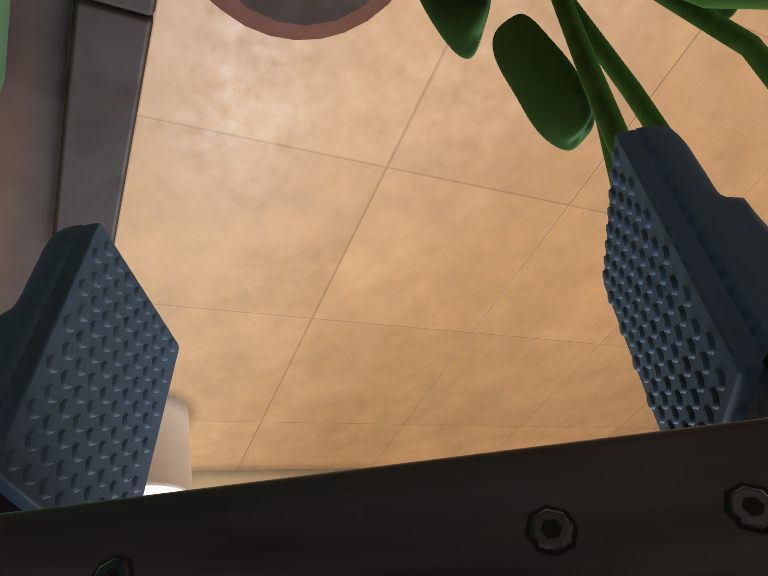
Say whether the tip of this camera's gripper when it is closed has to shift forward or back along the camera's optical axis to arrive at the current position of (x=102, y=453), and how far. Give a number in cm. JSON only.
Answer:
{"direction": "back", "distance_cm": 2.0}

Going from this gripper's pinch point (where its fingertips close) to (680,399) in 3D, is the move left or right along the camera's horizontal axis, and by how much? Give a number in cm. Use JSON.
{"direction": "right", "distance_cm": 4.8}

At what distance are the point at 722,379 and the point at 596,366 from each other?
2.281 meters

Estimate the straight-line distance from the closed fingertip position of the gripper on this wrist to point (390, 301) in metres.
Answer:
1.591

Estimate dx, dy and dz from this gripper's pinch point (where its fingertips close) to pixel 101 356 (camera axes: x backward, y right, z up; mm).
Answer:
(15, -47, -19)

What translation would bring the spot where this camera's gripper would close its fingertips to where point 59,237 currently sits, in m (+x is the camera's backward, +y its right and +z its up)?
(0.011, -0.056, 0.002)

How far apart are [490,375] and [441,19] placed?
1560mm

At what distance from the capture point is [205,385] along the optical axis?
5.937 feet

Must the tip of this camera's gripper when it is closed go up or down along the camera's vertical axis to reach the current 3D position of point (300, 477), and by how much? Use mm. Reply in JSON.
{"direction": "down", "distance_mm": 27}

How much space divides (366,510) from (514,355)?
205.2 centimetres

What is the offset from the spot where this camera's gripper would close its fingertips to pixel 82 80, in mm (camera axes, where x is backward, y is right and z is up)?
(-81, -95, 61)

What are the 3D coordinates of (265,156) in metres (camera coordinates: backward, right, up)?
(-1.293, -0.235, 0.261)

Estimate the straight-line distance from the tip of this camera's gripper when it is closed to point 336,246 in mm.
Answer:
1400

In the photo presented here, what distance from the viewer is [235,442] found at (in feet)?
6.792

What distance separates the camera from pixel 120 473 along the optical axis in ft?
0.382

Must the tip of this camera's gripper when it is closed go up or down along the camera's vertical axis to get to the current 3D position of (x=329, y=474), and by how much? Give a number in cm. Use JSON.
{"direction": "down", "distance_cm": 2.7}

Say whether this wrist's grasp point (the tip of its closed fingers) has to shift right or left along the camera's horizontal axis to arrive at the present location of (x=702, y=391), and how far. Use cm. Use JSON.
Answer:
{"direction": "right", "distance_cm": 4.7}

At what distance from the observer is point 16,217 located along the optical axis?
251 mm

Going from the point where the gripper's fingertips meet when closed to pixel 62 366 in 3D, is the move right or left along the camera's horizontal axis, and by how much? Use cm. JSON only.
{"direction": "left", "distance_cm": 4.8}

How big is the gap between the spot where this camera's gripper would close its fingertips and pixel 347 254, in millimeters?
1425
